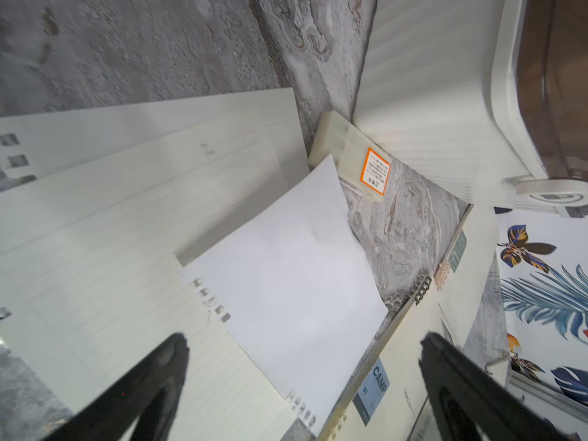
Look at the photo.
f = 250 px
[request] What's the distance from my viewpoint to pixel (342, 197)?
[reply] About 227 mm from the camera.
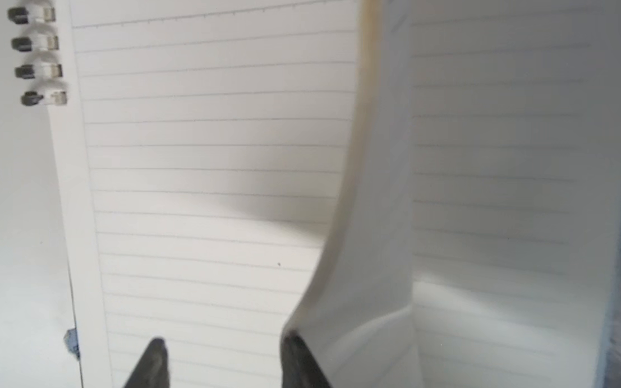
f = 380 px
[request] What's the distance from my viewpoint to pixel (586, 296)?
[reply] About 135 mm from the camera.
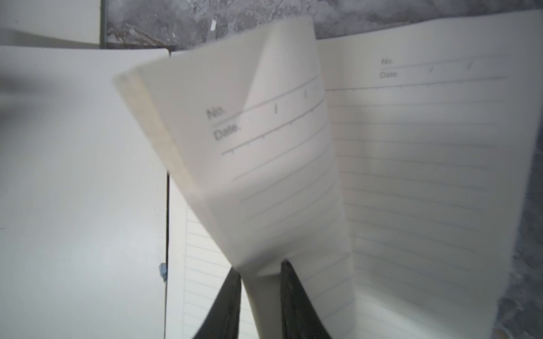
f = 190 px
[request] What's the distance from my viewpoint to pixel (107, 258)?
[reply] About 165 mm from the camera.
